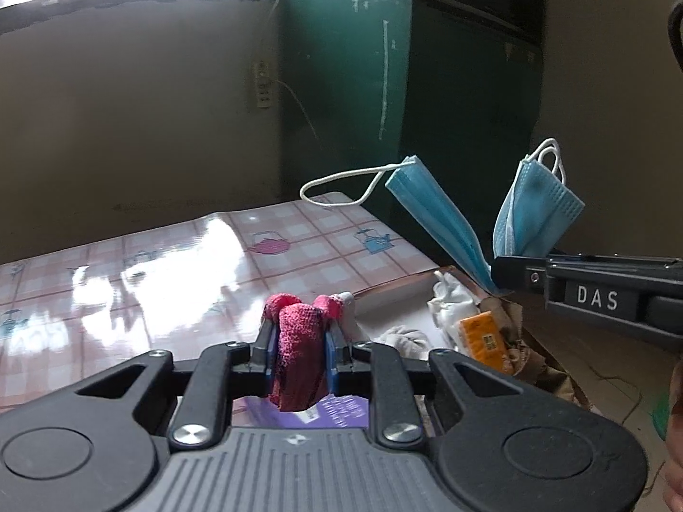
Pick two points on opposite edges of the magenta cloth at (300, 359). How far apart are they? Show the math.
True size ≈ 4.3 cm
Edges: (298, 411), (303, 302)
Apparent size = √((303 - 298)² + (411 - 302)²) = 109 px
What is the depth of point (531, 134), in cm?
111.2
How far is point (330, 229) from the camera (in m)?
0.606
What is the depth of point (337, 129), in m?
0.978
